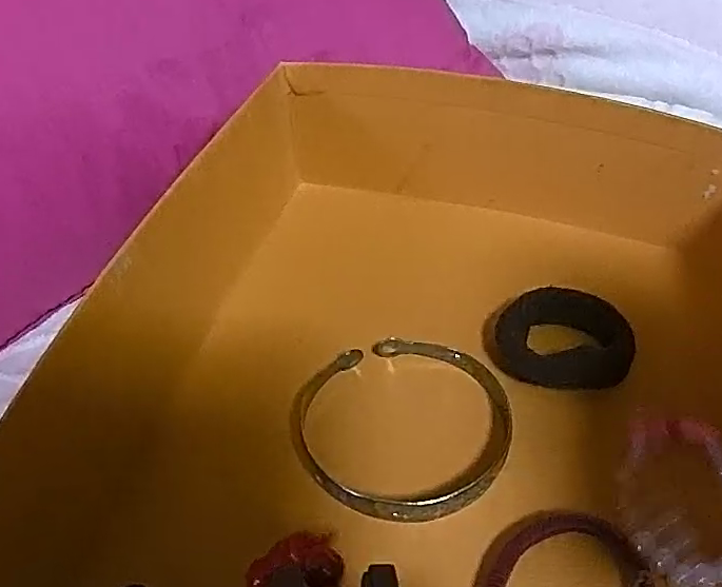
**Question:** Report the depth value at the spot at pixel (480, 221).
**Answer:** Around 26.8 cm.

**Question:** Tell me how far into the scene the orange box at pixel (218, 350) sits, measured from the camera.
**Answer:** 22.0 cm.

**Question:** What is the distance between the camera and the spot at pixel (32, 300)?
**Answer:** Estimated at 22.5 cm.

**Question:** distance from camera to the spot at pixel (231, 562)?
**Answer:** Maybe 15.9 cm.

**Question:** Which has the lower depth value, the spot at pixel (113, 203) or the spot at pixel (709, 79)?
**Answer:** It's the spot at pixel (113, 203).

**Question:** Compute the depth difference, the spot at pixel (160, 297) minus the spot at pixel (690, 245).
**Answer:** I'd say -5.3 cm.

